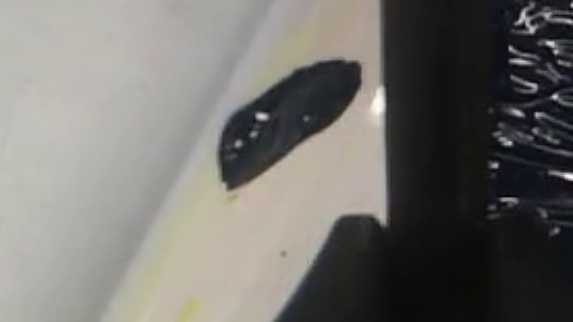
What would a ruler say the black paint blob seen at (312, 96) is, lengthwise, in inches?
1.0 inches
